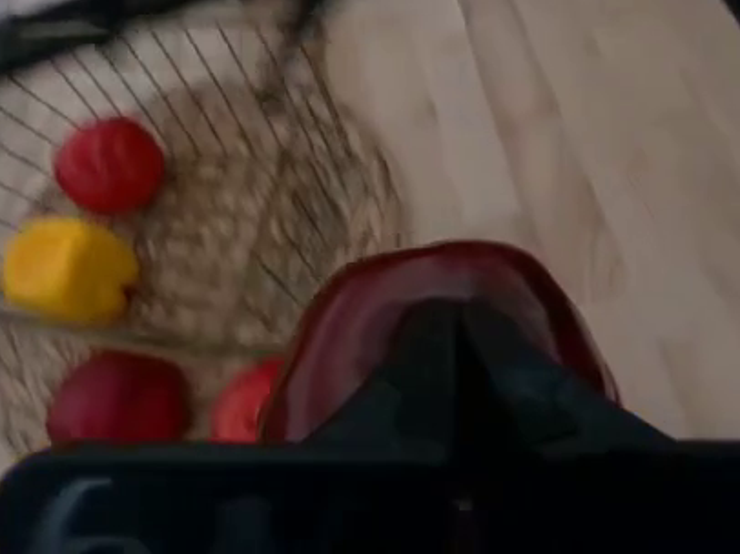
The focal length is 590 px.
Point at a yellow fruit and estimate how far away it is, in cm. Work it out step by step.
Pixel: (70, 263)
Endpoints: (54, 318), (85, 223)
Span in the image = √((85 − 54)² + (318 − 223)²) = 100 px
Real span ≈ 7.0 cm
Depth = focal length × real span ÷ span in the image = 590 × 7.0 ÷ 100 = 41.3 cm
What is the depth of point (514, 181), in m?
0.439
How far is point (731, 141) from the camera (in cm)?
41.2
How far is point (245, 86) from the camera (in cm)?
54.5
